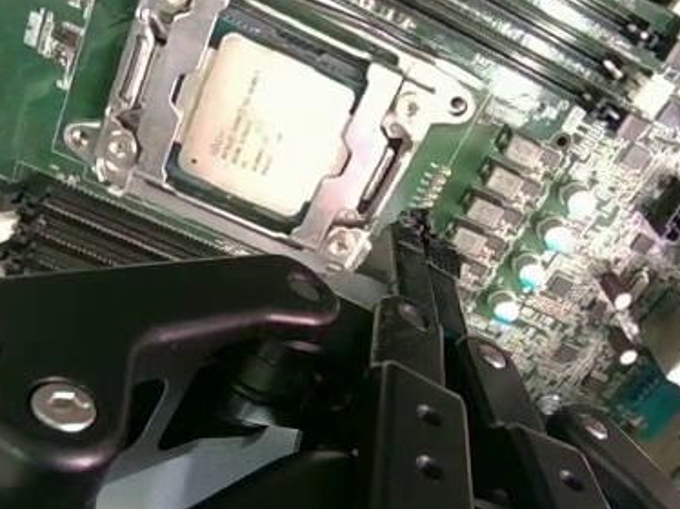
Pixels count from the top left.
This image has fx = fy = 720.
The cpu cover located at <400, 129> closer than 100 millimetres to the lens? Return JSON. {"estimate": false}
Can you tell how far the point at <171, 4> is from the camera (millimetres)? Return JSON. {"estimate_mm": 191}
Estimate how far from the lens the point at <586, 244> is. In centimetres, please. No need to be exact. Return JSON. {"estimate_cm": 22}
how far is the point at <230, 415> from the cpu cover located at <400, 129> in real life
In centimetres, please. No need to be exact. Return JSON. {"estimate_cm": 12}
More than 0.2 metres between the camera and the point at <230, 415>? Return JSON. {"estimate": false}
